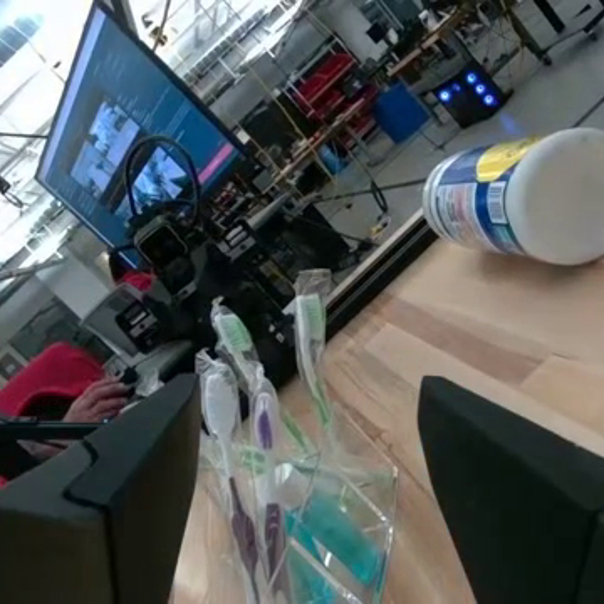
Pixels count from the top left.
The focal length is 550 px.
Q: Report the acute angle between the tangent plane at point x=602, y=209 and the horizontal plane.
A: About 89 degrees
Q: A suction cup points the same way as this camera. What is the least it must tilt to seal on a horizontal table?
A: About 77 degrees
